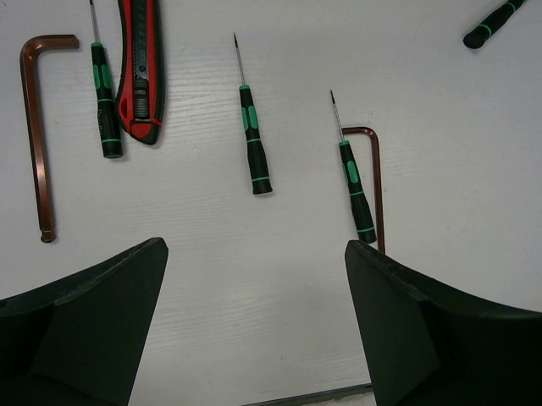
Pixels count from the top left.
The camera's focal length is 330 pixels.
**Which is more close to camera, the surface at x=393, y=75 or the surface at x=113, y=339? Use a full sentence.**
Comparing the surface at x=393, y=75 with the surface at x=113, y=339, the nearer to the camera is the surface at x=113, y=339.

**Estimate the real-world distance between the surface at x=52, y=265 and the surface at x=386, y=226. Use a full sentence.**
The real-world distance between the surface at x=52, y=265 and the surface at x=386, y=226 is approximately 31.3 centimetres.

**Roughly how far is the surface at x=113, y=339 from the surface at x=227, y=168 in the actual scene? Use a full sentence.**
In the real scene, the surface at x=113, y=339 and the surface at x=227, y=168 are separated by 21.7 centimetres, point to point.

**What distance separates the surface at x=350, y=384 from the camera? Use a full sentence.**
The picture puts the surface at x=350, y=384 at a depth of 32.9 centimetres.

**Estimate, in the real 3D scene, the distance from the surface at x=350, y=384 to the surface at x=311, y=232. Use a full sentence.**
The Euclidean distance from the surface at x=350, y=384 to the surface at x=311, y=232 measures 16.0 centimetres.

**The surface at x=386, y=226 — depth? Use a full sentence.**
Seen from the camera, the surface at x=386, y=226 lies at a depth of 32.1 centimetres.

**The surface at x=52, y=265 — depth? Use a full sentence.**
Looking through the camera, the surface at x=52, y=265 is about 29.4 centimetres away.

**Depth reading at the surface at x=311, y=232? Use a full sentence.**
The depth of the surface at x=311, y=232 is 31.5 centimetres.

